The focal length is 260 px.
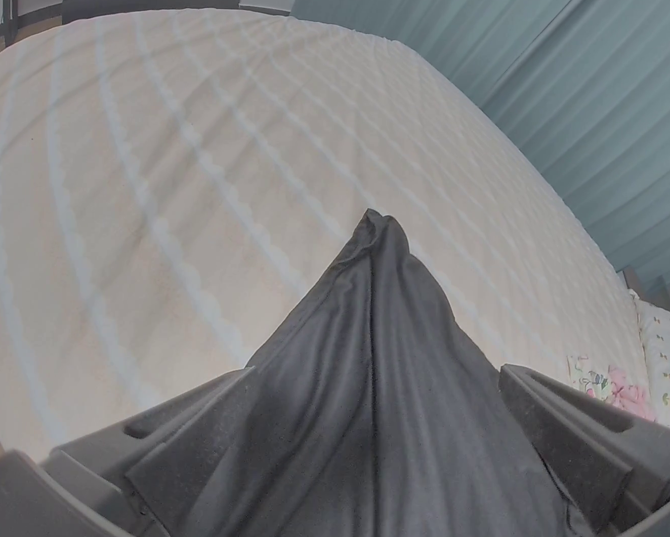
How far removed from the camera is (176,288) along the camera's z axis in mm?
202

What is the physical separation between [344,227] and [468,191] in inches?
12.44

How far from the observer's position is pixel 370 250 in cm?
28.3

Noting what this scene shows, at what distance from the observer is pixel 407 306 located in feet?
0.878

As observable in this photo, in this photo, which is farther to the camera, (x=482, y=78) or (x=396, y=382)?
(x=482, y=78)

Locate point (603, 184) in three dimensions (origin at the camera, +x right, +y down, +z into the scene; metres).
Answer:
(1.354, -0.403, 0.866)

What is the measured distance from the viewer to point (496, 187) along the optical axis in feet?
1.758

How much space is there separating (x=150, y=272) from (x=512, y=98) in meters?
1.577

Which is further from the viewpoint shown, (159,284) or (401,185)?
(401,185)

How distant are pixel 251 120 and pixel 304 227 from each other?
17.7cm

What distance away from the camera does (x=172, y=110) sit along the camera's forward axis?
272 mm

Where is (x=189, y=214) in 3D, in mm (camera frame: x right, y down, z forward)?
(-139, -48, 232)

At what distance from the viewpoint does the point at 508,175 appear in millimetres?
622

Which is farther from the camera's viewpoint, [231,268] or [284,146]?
[284,146]

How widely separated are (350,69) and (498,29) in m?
1.088

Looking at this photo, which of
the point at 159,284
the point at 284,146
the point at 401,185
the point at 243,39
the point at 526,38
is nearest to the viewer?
the point at 159,284

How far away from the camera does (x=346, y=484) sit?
0.576ft

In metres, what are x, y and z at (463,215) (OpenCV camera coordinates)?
(0.219, -0.090, 0.410)

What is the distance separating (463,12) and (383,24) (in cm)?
53.1

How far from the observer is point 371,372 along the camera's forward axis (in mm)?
226

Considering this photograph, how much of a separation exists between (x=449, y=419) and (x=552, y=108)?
1484 mm

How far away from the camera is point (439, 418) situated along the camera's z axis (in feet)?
0.739

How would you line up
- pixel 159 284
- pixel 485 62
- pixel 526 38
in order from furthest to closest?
pixel 485 62 > pixel 526 38 > pixel 159 284
